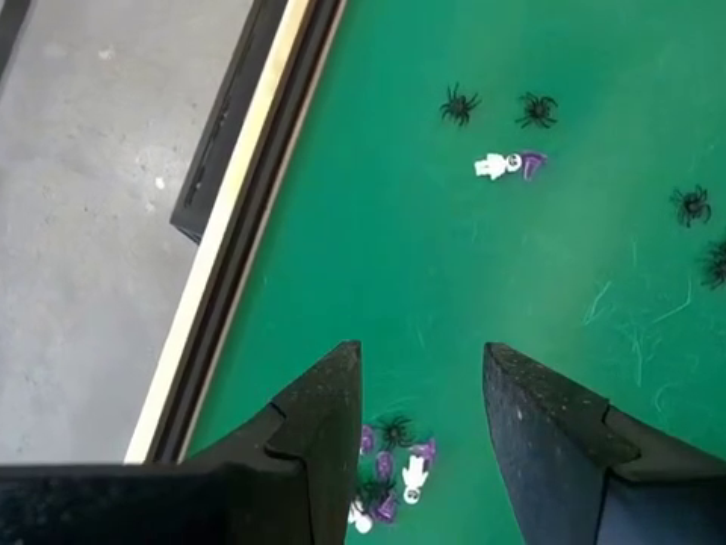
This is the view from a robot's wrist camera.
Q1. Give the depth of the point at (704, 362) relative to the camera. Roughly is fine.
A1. About 37 cm.

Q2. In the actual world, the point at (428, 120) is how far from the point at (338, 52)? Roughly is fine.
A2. About 9 cm.

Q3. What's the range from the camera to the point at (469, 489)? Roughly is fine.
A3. About 38 cm.

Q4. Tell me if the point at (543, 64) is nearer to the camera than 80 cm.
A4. Yes.

